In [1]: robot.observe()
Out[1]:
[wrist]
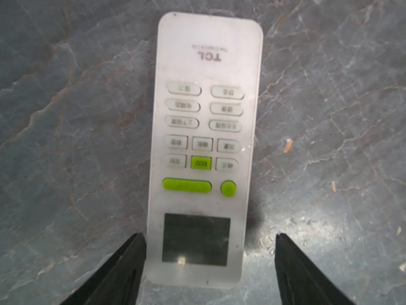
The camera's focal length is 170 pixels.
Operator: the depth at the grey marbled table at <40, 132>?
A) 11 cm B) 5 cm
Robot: A)
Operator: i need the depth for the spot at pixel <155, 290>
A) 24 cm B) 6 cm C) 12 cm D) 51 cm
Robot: C)
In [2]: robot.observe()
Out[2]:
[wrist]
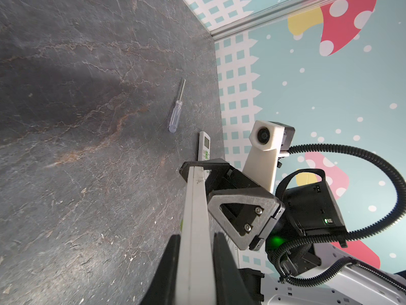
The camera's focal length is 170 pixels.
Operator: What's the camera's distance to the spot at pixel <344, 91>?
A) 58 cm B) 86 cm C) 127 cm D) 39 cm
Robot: A)
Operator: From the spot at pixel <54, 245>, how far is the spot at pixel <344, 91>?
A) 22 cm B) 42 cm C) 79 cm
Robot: C)
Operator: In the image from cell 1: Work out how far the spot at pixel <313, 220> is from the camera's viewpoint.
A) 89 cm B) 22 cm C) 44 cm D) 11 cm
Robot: D)
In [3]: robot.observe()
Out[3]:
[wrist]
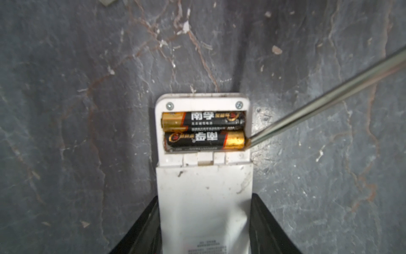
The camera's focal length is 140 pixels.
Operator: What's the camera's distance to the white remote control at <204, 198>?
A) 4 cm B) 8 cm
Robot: B)
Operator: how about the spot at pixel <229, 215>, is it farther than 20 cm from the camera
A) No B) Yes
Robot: A)
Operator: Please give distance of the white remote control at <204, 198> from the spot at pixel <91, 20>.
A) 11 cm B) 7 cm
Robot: A)
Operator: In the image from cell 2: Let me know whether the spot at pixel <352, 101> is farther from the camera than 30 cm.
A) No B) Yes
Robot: B)
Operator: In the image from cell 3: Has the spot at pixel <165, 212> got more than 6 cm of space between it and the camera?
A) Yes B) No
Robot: A)
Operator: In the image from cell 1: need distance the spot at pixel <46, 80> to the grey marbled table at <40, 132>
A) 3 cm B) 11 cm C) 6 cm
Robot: A)
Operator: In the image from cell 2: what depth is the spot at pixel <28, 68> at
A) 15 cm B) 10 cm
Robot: A)
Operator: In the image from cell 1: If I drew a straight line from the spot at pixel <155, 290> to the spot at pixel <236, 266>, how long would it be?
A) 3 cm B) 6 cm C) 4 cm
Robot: B)
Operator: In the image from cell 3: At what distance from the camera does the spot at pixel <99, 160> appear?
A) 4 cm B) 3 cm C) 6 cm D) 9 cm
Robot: D)
